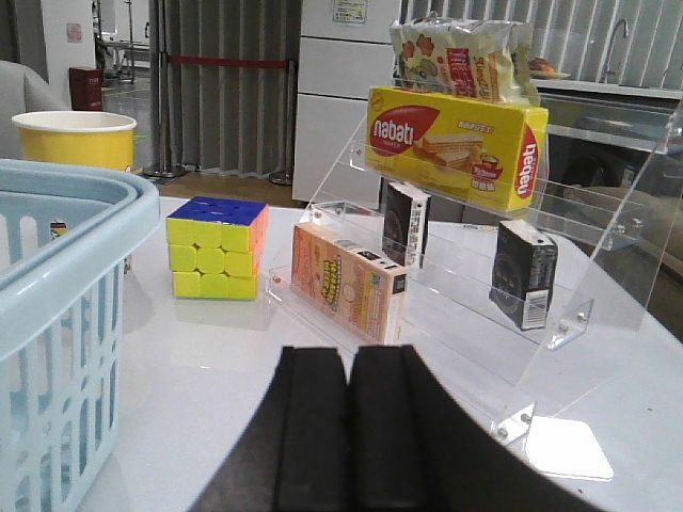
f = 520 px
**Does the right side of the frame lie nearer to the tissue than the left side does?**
yes

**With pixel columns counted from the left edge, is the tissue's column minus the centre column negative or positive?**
positive

